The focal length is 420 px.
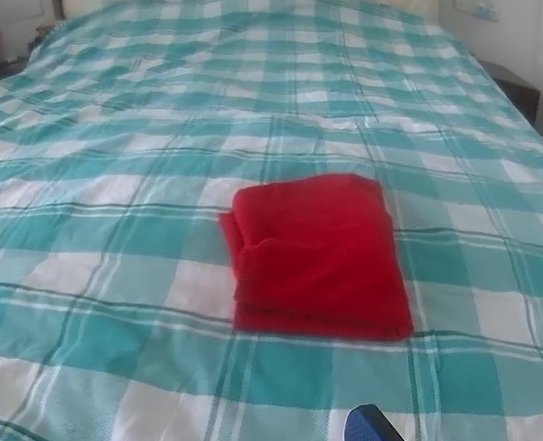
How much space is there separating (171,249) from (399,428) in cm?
31.8

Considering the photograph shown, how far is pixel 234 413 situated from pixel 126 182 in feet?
1.316

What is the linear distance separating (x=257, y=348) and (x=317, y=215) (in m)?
0.188

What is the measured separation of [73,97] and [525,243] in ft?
3.475

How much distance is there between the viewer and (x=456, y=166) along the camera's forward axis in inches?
27.25

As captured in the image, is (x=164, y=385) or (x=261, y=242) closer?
(x=164, y=385)

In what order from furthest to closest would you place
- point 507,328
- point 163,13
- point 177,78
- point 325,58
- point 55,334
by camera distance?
1. point 163,13
2. point 325,58
3. point 177,78
4. point 507,328
5. point 55,334

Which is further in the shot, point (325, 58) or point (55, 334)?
point (325, 58)

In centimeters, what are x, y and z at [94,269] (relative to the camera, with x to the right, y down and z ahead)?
(-20.3, 5.4, 44.8)

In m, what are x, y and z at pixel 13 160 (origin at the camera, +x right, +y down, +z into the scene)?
(-0.481, -0.133, 0.687)

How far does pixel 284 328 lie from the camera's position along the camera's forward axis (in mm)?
392

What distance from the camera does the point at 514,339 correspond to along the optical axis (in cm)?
39.6

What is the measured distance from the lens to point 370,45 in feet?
4.548

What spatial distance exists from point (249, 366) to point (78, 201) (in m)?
0.365

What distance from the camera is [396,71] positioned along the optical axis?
123.0cm

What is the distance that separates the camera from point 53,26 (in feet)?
5.228

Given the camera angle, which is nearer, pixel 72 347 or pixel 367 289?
pixel 72 347

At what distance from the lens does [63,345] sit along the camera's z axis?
1.161 ft

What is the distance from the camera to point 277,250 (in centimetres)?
42.1

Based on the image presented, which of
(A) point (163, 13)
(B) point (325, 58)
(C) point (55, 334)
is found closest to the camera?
(C) point (55, 334)

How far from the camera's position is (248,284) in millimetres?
389

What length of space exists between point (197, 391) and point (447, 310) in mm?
279

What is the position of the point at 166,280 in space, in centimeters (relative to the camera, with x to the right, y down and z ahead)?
(-11.4, 6.5, 44.2)
